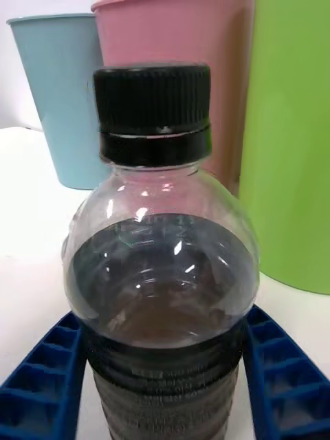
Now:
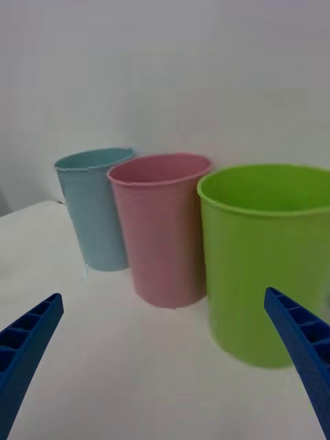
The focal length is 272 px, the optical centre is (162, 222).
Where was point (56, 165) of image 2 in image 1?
[12, 27]
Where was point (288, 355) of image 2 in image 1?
out of view
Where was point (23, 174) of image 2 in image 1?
out of view
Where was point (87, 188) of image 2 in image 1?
[59, 52]
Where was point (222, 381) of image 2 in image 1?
[267, 311]
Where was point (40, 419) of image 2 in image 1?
out of view
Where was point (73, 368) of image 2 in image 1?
[38, 299]
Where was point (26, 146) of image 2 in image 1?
out of view
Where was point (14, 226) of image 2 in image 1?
out of view
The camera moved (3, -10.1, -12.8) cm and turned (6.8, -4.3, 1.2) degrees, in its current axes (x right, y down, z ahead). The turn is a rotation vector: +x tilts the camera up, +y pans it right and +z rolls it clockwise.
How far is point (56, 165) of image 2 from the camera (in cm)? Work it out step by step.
Same point in image 1: (12, 27)
Lens distortion: too large to triangulate
Estimated depth ≈ 52.9 cm
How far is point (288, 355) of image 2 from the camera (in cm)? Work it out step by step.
Same point in image 1: out of view, so can't triangulate
Estimated depth ≈ 33.0 cm
